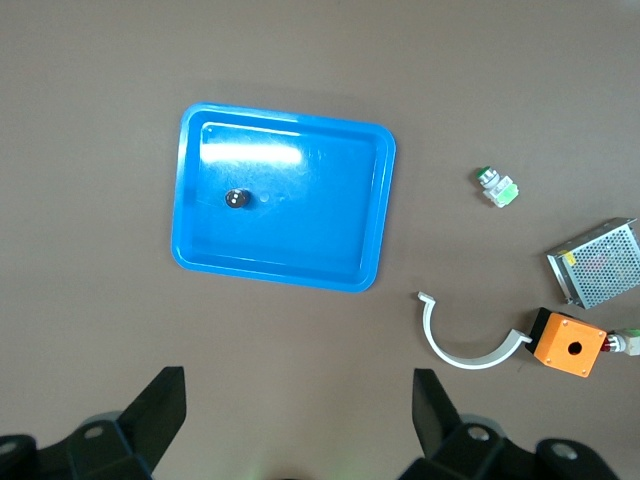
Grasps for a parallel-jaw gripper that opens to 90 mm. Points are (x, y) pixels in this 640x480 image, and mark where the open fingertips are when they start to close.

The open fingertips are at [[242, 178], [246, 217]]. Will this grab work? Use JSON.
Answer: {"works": true}

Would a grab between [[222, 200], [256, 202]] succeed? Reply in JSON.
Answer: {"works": true}

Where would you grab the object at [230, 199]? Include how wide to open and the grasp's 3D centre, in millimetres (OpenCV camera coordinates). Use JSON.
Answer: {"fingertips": [[224, 198], [255, 198]], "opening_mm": 51, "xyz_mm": [-133, -73, 621]}

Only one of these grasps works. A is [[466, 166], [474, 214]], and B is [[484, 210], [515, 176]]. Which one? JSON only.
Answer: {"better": "B", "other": "slips"}

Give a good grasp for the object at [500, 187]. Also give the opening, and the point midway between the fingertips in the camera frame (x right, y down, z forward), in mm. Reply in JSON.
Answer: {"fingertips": [[478, 200], [505, 171]], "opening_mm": 61, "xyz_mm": [267, -92, 611]}

